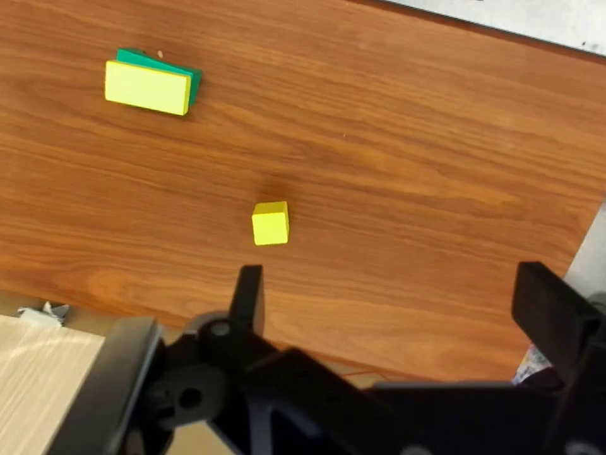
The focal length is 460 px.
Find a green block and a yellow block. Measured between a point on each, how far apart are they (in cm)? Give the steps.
Green block: at (132, 55), depth: about 35.7 cm
Yellow block: at (151, 89), depth: about 34.5 cm
Difference across the image: about 3.5 cm
Depth difference = 35.7 - 34.5 = 1.2 cm
Straight-line distance = sqrt(difference across the image^2 + depth difference^2) = sqrt(3.5^2 + 1.2^2) = 3.7 cm
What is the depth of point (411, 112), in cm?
38.8
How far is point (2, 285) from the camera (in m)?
0.47
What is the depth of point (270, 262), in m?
0.45
